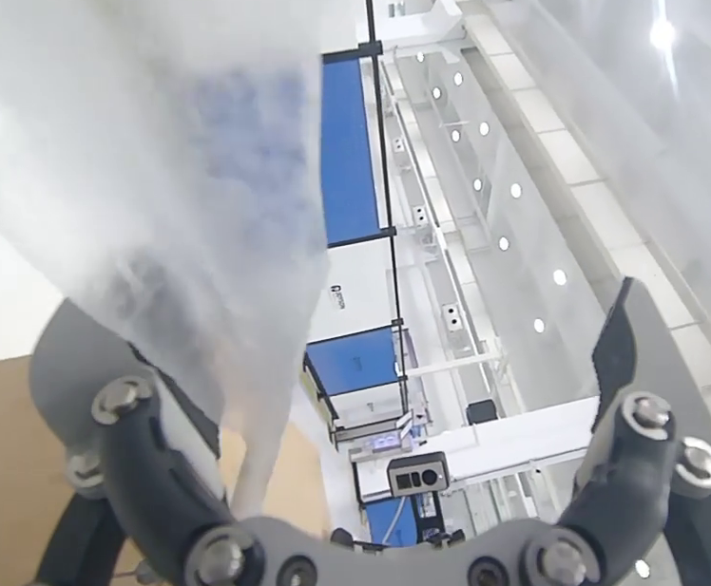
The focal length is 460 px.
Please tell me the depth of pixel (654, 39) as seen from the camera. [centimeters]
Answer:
I'd say 585.2 cm.
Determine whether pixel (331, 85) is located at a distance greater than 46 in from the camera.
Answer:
Yep
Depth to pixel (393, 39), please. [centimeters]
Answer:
That's 839.0 cm.
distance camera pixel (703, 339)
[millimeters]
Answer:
The depth is 6077 mm.
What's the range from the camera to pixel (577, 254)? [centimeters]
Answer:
About 794.8 cm.
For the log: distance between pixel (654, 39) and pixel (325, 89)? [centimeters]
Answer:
Looks like 615.6 cm.
